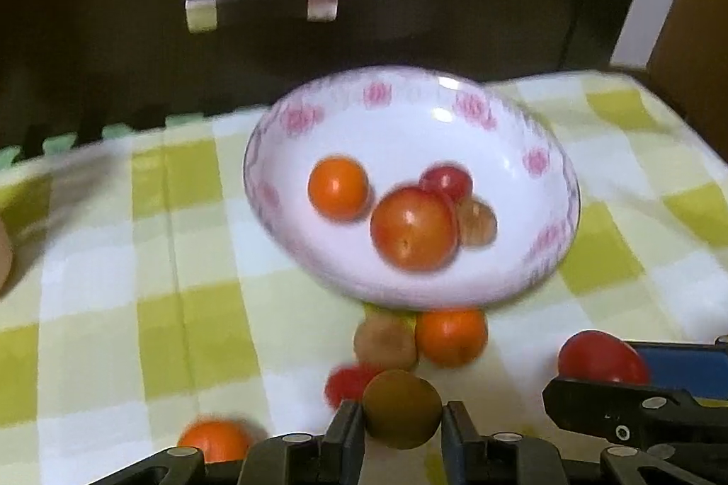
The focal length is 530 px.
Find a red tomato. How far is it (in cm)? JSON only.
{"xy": [450, 179], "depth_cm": 28.4}
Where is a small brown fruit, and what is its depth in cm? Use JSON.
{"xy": [473, 214], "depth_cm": 27.3}
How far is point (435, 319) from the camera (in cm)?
23.7
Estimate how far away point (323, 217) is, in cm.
28.5
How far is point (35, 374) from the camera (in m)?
0.211
